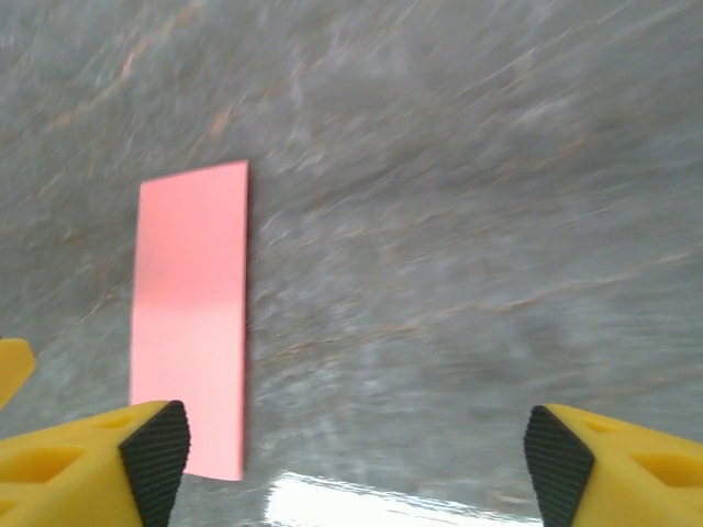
viewer distance to point (x=168, y=22) (inches): 12.8
viewer distance to point (x=201, y=141) (inches): 11.7
viewer distance to point (x=581, y=220) (inches): 8.0
viewer distance to point (x=133, y=346) (inches): 11.6
viewer distance to point (x=607, y=258) (inches): 7.8
